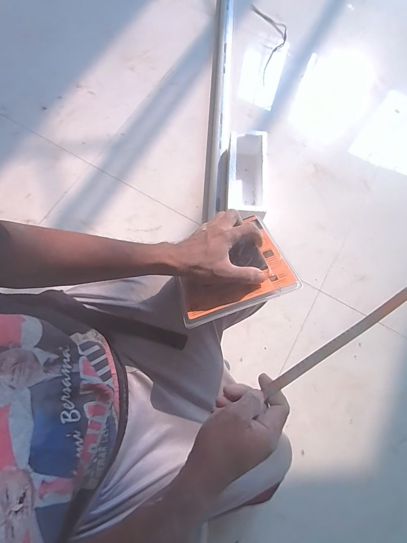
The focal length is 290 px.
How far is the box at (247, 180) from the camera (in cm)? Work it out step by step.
Edge pixels: (247, 132), (246, 217)
Actual span ≈ 25.1 cm
Span in pixels = √((247 - 246)² + (217 - 132)²) = 85 px
Depth = focal length × actual span / span in pixels = 290 × 25.1 / 85 = 85.6 cm
